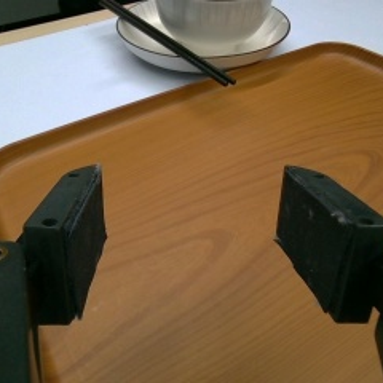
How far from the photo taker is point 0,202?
21.4 centimetres

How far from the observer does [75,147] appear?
253mm

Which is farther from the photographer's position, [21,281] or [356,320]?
[356,320]

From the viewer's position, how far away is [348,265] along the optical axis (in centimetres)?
7.9

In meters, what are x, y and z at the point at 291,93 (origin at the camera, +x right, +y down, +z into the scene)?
(0.089, -0.088, 0.317)

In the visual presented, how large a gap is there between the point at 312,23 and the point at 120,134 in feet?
1.066

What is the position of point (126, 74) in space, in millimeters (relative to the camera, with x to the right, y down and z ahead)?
(-66, -119, 347)

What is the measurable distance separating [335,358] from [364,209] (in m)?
0.104

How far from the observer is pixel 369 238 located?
0.077 meters

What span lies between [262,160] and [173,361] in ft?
0.489

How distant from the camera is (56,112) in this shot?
0.962ft

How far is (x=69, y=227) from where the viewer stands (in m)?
0.074

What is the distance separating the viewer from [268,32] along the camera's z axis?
36.9cm

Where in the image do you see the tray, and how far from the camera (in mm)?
[216, 160], 247 mm

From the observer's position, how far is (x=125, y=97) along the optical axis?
1.033ft

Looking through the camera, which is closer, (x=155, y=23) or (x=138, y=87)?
(x=138, y=87)

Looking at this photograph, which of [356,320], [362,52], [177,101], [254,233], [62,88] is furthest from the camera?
[362,52]

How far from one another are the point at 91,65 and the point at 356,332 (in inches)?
12.92
